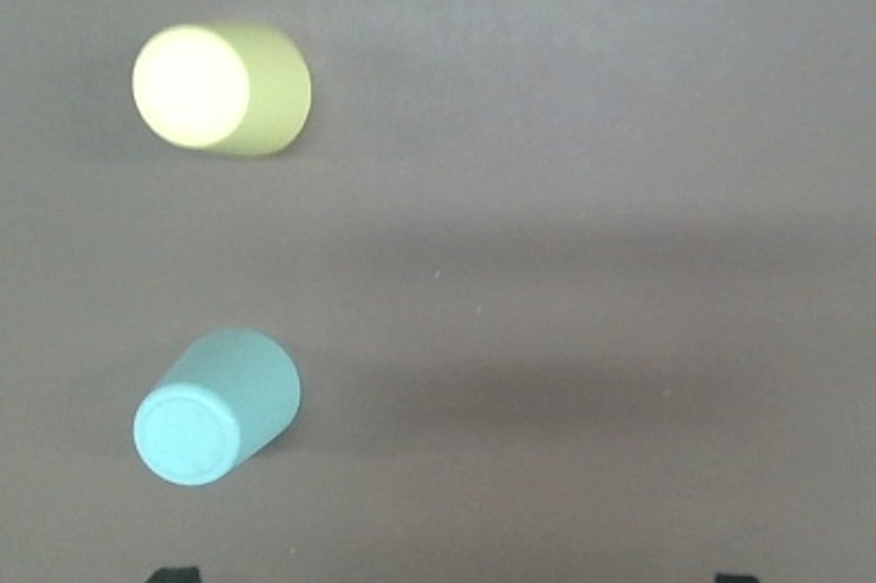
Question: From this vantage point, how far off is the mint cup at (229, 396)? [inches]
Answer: 17.7 in.

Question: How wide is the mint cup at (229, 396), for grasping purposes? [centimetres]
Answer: 6.6 cm.

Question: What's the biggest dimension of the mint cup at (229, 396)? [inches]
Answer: 3.9 in.

